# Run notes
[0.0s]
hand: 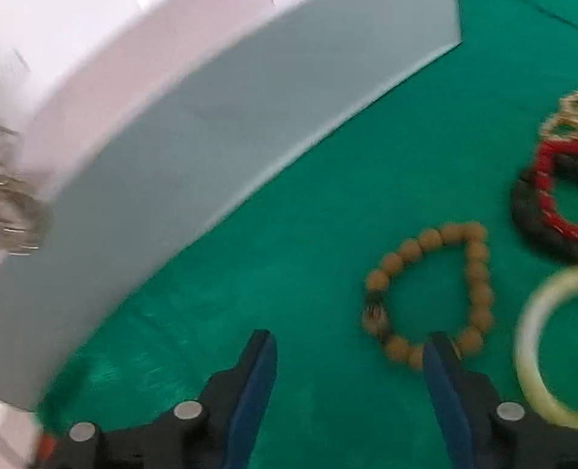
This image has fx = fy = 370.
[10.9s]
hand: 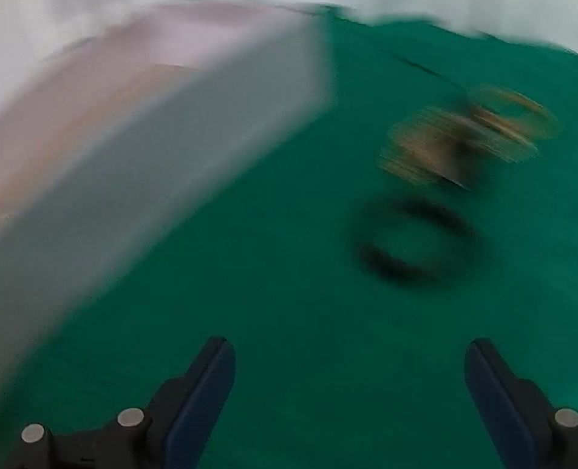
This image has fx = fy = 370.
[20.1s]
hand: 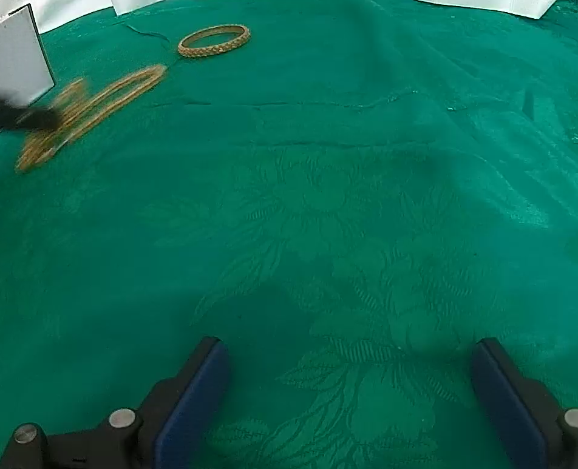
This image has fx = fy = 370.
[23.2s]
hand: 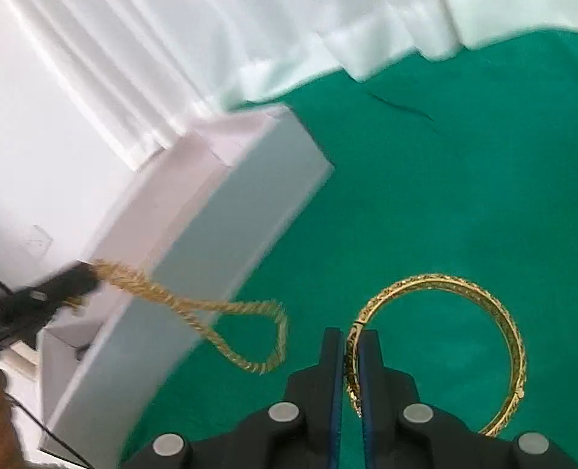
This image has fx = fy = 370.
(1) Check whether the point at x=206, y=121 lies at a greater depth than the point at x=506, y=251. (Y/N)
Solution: Y
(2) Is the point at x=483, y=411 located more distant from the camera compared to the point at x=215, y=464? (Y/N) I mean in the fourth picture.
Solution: Y
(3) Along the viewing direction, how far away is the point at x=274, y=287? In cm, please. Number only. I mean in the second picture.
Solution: 21.9
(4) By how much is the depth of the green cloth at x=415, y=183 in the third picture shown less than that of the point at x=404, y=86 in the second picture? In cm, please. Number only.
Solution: 18.5
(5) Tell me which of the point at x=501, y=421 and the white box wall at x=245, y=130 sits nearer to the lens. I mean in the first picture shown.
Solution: point at x=501, y=421
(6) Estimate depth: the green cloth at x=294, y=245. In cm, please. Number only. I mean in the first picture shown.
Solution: 21.0
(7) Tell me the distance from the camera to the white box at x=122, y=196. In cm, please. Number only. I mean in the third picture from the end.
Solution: 24.5
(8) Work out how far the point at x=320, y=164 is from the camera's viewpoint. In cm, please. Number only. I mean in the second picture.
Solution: 28.2
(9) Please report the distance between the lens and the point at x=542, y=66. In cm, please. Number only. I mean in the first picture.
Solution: 21.6
